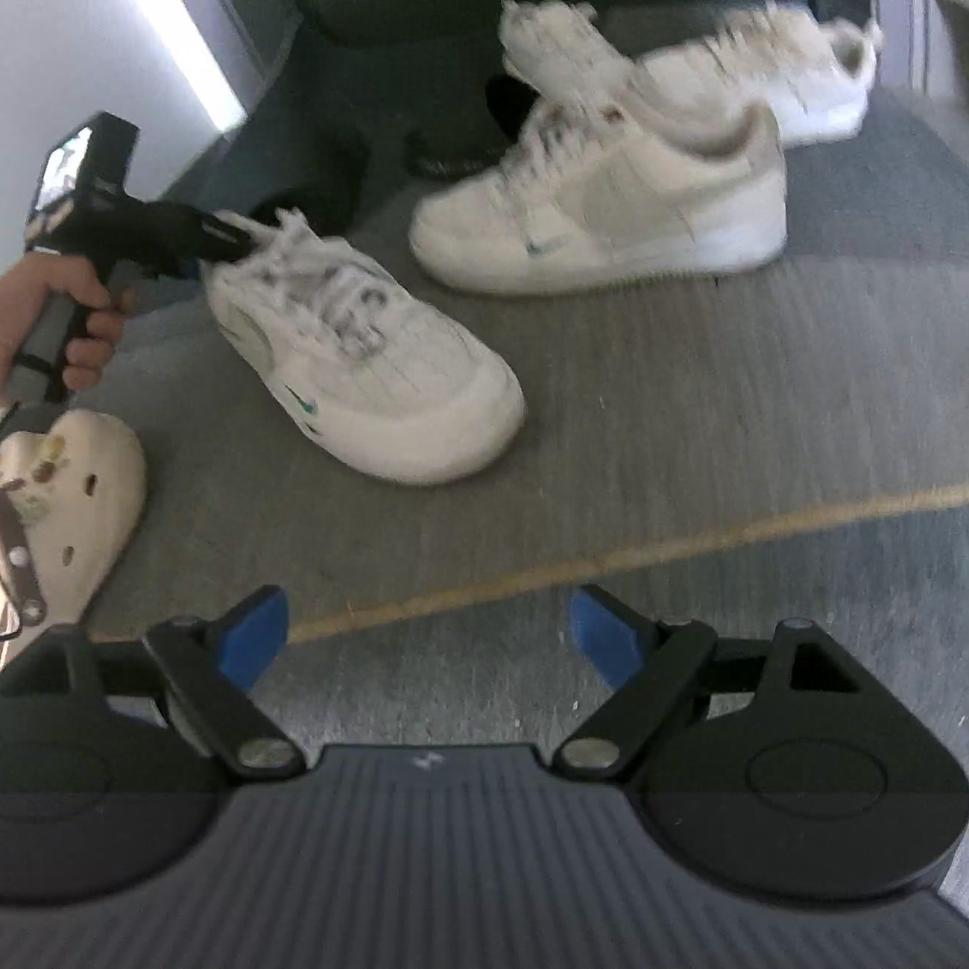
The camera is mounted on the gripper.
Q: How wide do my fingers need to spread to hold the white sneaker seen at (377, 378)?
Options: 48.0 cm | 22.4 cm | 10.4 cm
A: 10.4 cm
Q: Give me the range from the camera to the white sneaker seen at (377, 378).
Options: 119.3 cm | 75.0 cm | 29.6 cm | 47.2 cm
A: 29.6 cm
